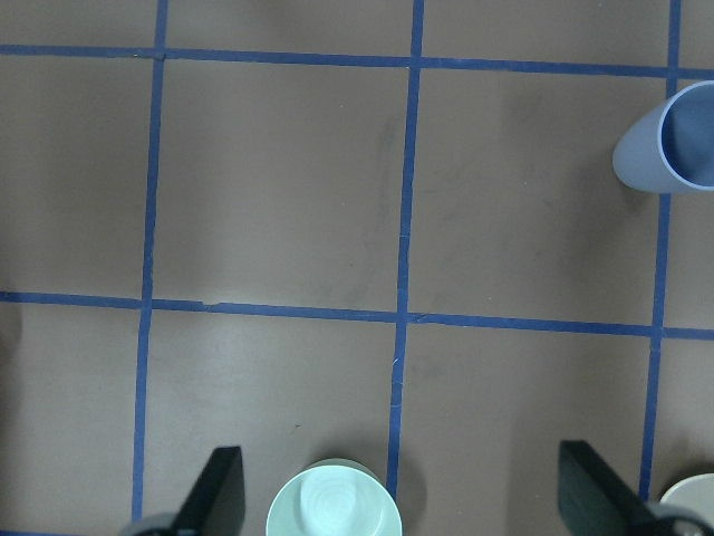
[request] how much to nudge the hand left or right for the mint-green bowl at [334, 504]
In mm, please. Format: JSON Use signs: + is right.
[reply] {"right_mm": -38}
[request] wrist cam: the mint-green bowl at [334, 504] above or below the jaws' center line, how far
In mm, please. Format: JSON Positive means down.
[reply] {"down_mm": 193}
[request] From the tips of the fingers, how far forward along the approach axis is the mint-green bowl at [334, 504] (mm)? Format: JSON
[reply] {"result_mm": 302}
